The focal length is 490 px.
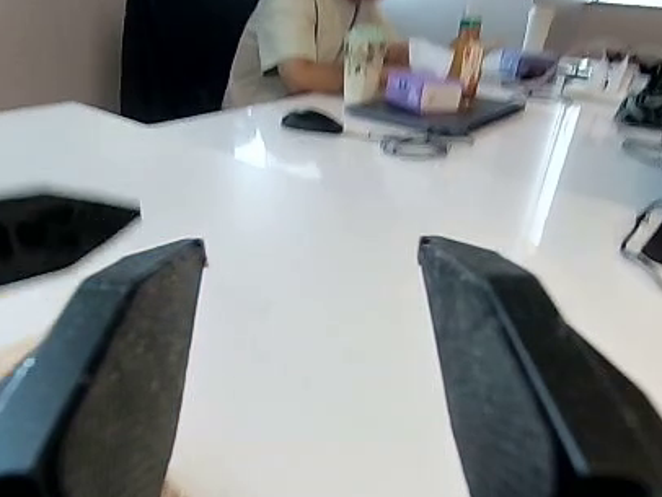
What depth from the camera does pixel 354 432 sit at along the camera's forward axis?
11.58 inches

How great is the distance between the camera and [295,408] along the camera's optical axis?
1.006ft

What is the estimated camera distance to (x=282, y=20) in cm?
112.9

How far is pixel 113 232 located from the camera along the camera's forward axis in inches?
6.27

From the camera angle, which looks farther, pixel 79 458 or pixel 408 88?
pixel 408 88

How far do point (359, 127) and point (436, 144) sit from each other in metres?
0.138

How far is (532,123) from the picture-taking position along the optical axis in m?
0.951

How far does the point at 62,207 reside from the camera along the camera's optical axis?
0.148 metres

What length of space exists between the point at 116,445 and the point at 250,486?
0.219 meters

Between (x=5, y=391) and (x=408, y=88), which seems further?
(x=408, y=88)

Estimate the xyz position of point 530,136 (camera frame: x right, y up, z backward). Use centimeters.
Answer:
(35.3, 19.9, -86.7)

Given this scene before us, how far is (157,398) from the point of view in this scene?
0.078 meters

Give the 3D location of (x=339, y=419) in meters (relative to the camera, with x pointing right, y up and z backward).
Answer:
(0.005, -0.102, -0.302)

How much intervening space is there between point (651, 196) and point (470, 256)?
681mm

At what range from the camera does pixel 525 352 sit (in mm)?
63

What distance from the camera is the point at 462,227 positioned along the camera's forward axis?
53.3cm

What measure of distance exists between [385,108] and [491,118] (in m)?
0.199

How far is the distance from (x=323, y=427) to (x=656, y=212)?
1.704 ft

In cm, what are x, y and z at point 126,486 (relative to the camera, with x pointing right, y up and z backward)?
(-2.7, -3.2, -6.8)
